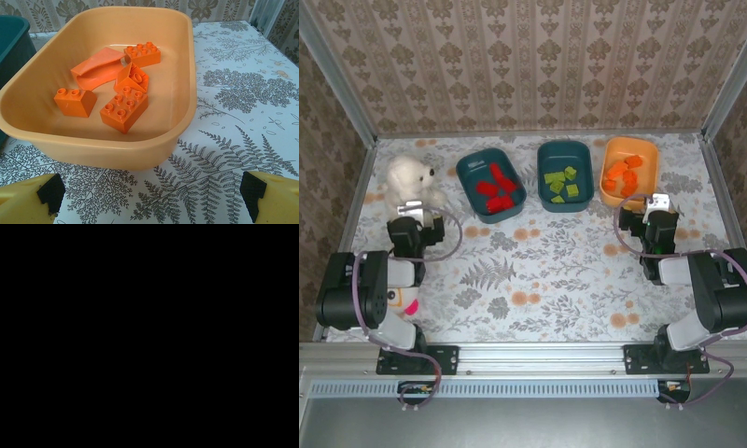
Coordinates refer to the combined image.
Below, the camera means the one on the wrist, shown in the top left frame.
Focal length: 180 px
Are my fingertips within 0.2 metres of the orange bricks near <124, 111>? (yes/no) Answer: Yes
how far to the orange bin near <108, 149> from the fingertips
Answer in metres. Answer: 0.040 metres
